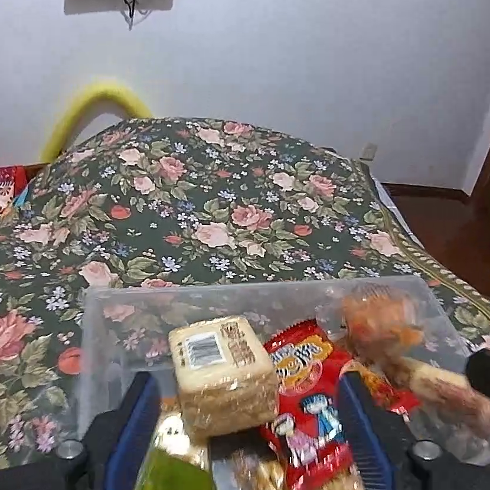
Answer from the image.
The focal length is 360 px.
Input: Looking at this photo, what's the depth of the floral bedspread at column 189, row 212 (centimetres)?
Output: 50.6 cm
Input: How wide must the gripper open to fit around the biscuit pack at column 220, row 376 (centimetres)?
Output: 5.3 cm
Input: Give an estimate of the distance between the biscuit pack at column 220, row 376 and the floral bedspread at column 189, row 212. Report lengths in centimetres.
Output: 36.0 cm
